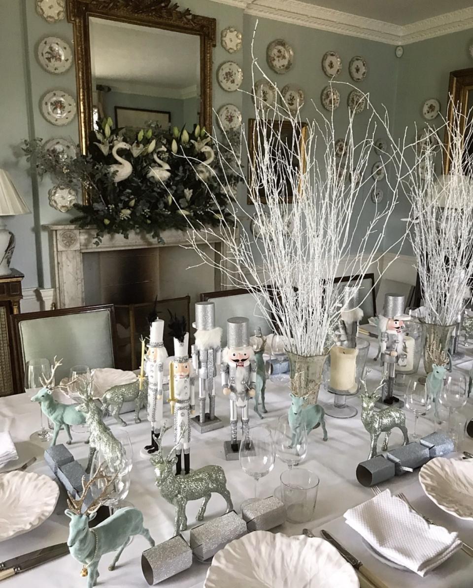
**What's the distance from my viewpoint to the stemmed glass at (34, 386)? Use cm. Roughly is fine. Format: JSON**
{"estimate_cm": 199}

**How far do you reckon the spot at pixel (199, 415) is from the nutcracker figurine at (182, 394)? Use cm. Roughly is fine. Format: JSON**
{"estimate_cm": 27}

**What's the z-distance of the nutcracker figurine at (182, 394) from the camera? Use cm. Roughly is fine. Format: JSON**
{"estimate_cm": 171}

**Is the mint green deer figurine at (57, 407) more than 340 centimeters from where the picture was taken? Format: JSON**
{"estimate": false}

